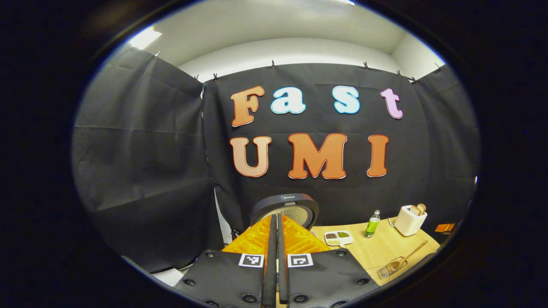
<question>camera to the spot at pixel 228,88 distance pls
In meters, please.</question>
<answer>0.973 m.</answer>
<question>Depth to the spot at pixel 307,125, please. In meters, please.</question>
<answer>0.842 m.</answer>
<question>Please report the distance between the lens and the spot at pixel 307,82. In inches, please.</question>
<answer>32.6 in.</answer>
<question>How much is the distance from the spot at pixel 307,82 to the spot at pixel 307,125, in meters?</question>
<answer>0.378 m.</answer>
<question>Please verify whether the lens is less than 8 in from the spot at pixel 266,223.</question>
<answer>Yes.</answer>
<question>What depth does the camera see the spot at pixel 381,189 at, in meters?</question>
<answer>0.714 m.</answer>
